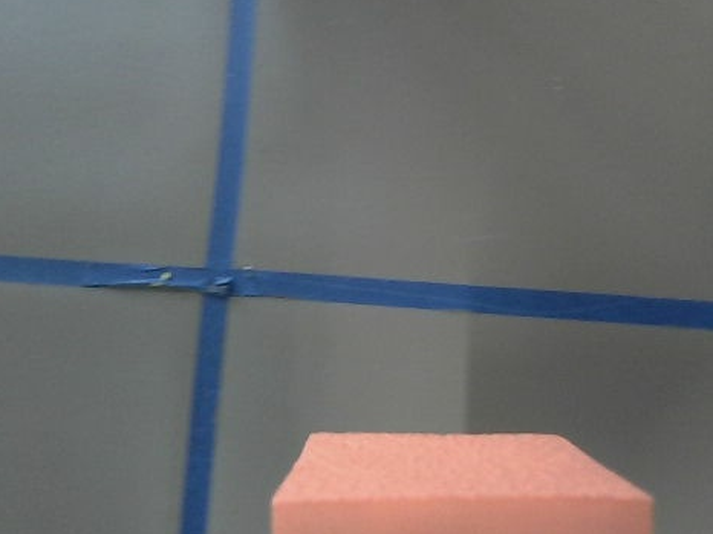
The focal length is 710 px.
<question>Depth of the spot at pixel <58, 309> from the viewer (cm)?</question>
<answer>26.7 centimetres</answer>
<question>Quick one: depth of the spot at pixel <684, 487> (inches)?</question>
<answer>9.2 inches</answer>
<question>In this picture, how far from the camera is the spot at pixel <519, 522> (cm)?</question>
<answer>10.6 centimetres</answer>
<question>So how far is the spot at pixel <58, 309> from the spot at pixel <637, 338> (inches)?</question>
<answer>8.2 inches</answer>
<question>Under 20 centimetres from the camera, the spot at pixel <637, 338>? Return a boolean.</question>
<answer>False</answer>
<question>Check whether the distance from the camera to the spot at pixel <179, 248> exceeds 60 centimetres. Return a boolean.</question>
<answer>False</answer>
